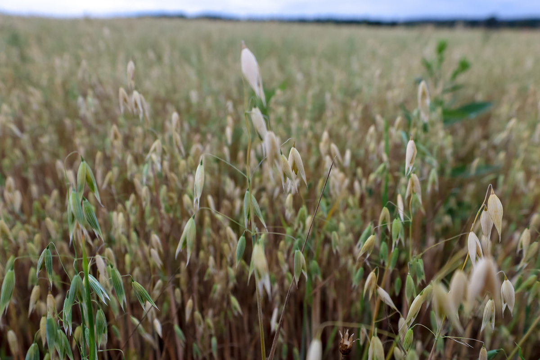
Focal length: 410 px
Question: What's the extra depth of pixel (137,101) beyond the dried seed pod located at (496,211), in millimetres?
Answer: 72 mm.

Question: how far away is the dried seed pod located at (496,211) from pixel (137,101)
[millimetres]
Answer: 214 mm.

